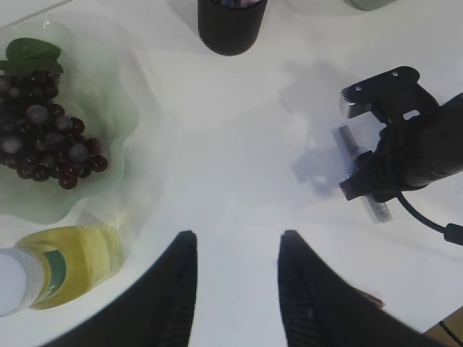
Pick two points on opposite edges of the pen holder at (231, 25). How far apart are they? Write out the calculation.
Actual size ≈ 7.8 cm
Edge pixels: (197, 28), (260, 28)
Apparent size = 260 − 197 = 63 px
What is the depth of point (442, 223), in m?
0.453
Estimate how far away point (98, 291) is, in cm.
40.7
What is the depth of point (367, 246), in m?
0.440
